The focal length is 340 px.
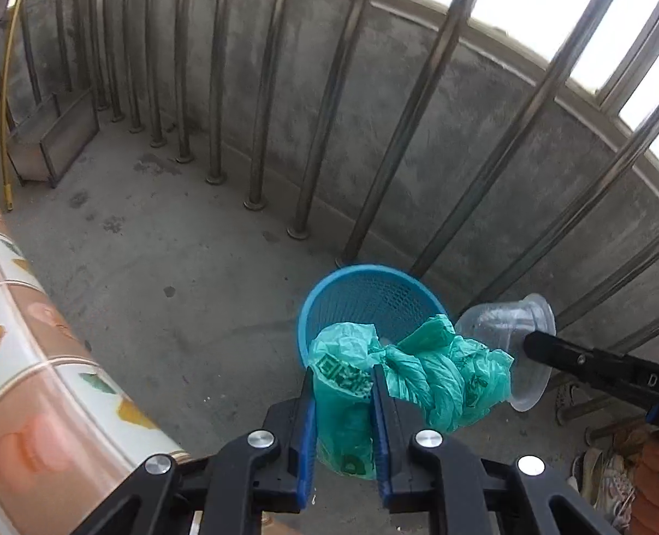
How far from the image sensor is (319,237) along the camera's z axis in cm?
89.3

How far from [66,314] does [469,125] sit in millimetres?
946

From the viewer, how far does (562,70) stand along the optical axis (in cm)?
33.5

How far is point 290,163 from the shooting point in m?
0.810

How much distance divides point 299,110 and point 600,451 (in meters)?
1.255

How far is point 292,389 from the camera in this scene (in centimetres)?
65.0

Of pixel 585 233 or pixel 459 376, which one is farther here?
pixel 585 233

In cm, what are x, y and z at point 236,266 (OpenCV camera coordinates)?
(-22.5, -0.6, 79.1)

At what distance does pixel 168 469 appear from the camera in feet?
0.196

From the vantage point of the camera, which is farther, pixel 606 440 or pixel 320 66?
pixel 606 440

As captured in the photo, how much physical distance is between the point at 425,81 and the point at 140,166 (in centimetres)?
89.2

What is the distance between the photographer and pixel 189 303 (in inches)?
27.91

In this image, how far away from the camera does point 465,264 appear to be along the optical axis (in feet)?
2.381

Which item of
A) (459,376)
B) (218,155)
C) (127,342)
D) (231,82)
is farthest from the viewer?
(218,155)

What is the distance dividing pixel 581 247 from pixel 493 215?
0.644 ft

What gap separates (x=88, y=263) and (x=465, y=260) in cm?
92.7

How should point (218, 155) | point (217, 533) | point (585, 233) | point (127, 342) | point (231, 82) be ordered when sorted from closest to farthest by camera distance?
point (217, 533), point (585, 233), point (127, 342), point (231, 82), point (218, 155)

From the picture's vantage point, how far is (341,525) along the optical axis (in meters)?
0.497

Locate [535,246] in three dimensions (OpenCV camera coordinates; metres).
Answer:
(0.387, -0.047, 0.548)

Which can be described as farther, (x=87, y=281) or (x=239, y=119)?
(x=239, y=119)

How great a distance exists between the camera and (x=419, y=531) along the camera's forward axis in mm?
508

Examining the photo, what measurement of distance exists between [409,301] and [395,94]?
376 mm

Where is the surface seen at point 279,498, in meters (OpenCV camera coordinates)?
(-0.012, 0.050, 0.060)
